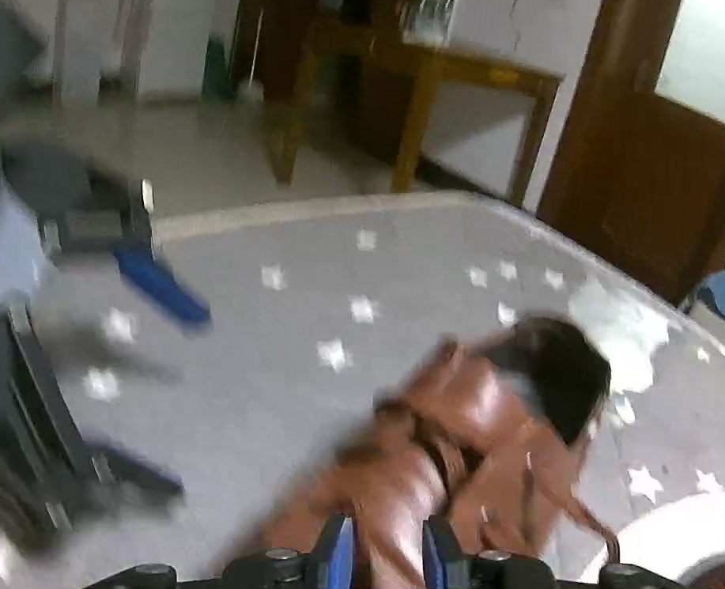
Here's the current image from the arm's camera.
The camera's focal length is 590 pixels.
Q1. Which is more close to camera, pixel (x=414, y=17) or pixel (x=88, y=39)? Format: JSON
A1. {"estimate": "pixel (x=414, y=17)"}

Q2. Find the distance between pixel (x=69, y=103) and the camera. Measure in centimeters. Format: JSON
A2. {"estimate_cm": 368}

Q3. How far is pixel (x=602, y=58) from where the picture was taken in centimeters? Format: JSON
A3. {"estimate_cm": 209}

